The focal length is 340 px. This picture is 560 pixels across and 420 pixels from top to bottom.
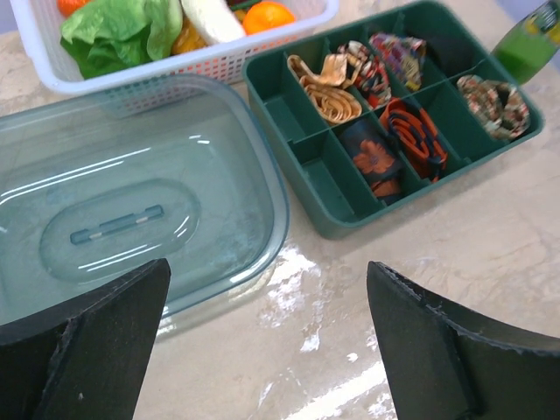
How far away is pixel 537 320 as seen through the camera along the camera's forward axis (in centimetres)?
40.4

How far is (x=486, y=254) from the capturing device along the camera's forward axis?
0.428m

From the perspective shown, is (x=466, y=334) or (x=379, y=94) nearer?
(x=466, y=334)

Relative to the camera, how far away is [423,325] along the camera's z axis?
8.9 centimetres

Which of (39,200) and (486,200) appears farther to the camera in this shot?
(486,200)

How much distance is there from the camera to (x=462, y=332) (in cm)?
7.5

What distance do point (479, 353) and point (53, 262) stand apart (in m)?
0.430

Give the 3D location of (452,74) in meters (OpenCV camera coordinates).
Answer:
(0.220, -0.181, 0.444)

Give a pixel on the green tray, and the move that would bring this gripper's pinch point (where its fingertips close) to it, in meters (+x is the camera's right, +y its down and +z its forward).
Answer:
[325, 226], offset (0.050, -0.010, 0.216)

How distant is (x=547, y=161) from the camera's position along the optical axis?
48.7 cm

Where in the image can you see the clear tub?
(131, 219)

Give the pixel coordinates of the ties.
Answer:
[372, 157]

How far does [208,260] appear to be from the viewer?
393 mm

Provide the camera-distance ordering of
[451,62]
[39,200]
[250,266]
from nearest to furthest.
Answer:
[250,266] < [39,200] < [451,62]

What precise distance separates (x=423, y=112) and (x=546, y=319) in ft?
0.951

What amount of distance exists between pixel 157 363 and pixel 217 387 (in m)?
0.067

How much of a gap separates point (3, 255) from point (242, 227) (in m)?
0.265

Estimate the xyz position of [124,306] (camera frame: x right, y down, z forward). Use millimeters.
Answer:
(-50, 29, 106)

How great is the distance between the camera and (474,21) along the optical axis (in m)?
0.578

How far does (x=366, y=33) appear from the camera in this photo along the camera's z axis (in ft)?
1.454
